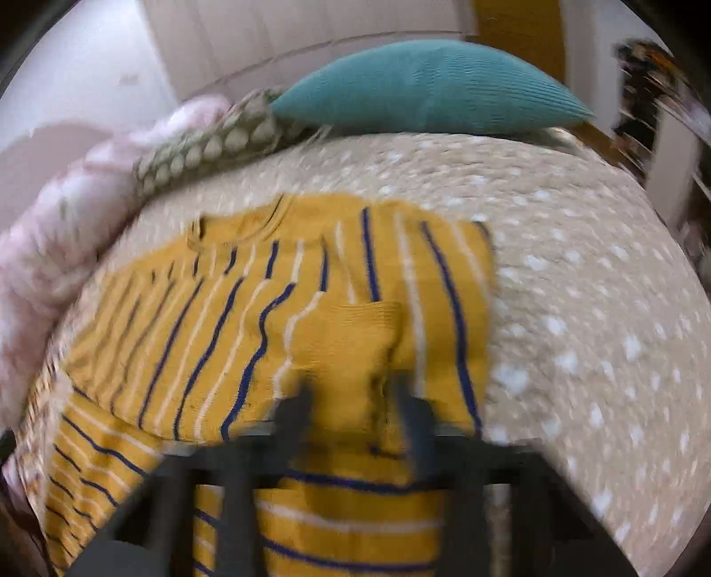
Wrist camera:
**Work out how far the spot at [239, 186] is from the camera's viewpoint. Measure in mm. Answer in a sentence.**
From the lens, the spot at [239, 186] is about 350 mm away.

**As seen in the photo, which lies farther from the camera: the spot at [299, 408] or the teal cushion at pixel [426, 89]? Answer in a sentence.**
In terms of distance to the camera, between the spot at [299, 408] and the teal cushion at pixel [426, 89] the larger belongs to the teal cushion at pixel [426, 89].

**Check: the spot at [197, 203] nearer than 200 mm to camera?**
no

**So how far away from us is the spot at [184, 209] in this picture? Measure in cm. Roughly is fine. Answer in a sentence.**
Looking through the camera, the spot at [184, 209] is about 37 cm away.

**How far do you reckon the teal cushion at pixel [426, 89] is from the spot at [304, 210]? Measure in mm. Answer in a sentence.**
The spot at [304, 210] lies at a distance from the teal cushion at pixel [426, 89] of about 218 mm.

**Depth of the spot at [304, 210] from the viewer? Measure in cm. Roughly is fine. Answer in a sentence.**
Relative to the camera, the spot at [304, 210] sits at a depth of 23 cm.

